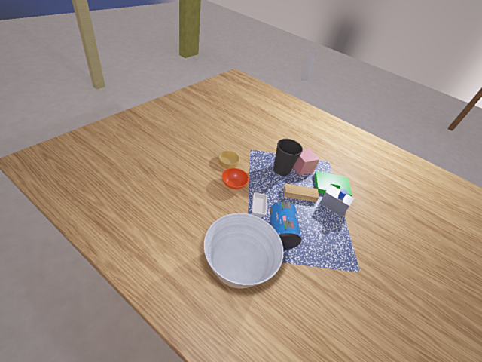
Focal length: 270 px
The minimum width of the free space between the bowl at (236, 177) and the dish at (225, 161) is 27mm.
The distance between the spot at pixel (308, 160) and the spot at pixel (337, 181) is 124mm.
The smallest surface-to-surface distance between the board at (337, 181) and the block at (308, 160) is 10mm.
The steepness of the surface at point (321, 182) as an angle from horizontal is 1°.
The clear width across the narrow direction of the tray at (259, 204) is 35mm.
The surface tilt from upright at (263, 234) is 18°.
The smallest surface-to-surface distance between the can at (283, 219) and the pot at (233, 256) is 14mm.
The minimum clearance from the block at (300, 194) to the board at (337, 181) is 8mm.
